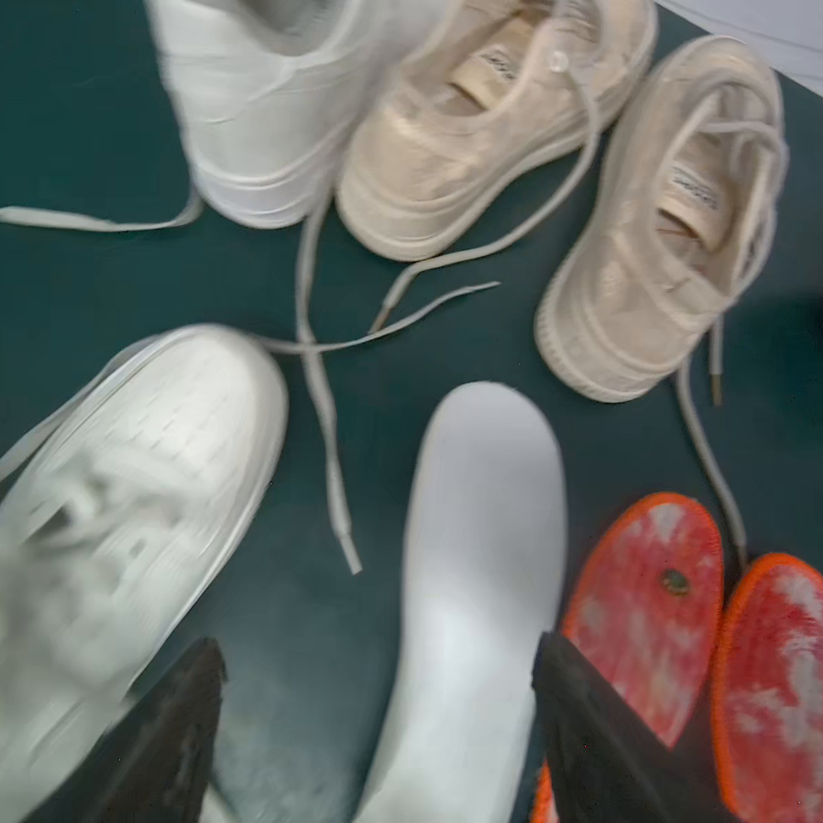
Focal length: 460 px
In this image, would the shoe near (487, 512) be right or left of the sneaker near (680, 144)?
=> left
gripper needs to close in on the sneaker — up or down in the frame?
=> up
in the photo, does the shoe have to go down or up to get to the sneaker?
=> up
